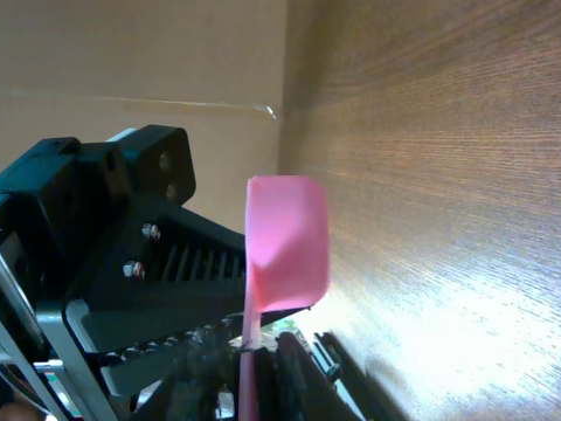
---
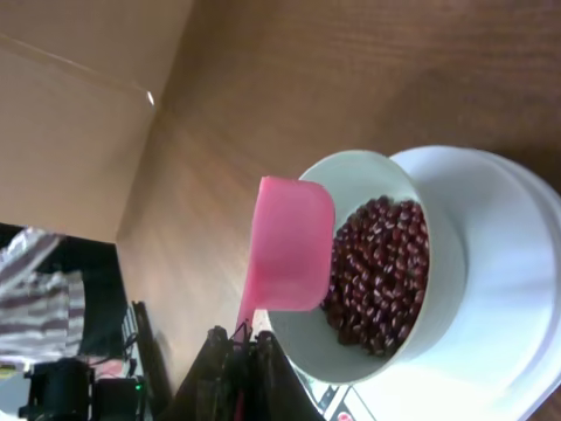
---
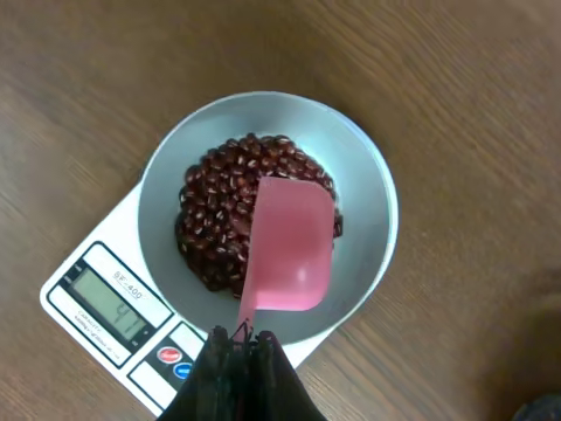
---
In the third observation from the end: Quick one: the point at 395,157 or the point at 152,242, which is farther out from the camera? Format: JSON {"result": "point at 395,157"}
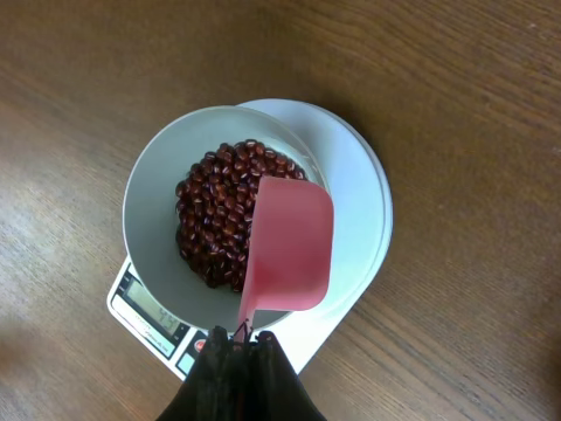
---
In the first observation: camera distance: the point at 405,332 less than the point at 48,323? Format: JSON {"result": false}
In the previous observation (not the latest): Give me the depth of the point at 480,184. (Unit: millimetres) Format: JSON {"result_mm": 280}
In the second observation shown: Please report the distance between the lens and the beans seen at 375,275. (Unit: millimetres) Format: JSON {"result_mm": 219}
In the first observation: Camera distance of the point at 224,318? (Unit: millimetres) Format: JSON {"result_mm": 119}
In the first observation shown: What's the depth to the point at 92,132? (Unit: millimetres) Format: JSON {"result_mm": 737}
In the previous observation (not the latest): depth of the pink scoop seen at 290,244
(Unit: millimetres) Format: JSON {"result_mm": 117}
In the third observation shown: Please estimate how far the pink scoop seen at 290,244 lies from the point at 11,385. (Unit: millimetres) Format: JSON {"result_mm": 254}
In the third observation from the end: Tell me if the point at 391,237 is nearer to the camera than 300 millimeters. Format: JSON {"result": true}
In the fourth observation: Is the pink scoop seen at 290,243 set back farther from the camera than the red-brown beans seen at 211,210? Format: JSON {"result": false}
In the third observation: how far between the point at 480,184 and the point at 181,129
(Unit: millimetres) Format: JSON {"result_mm": 216}
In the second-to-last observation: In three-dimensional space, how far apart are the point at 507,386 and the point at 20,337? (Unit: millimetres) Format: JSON {"result_mm": 345}
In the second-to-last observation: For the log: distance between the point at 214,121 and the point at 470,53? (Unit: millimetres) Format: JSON {"result_mm": 202}
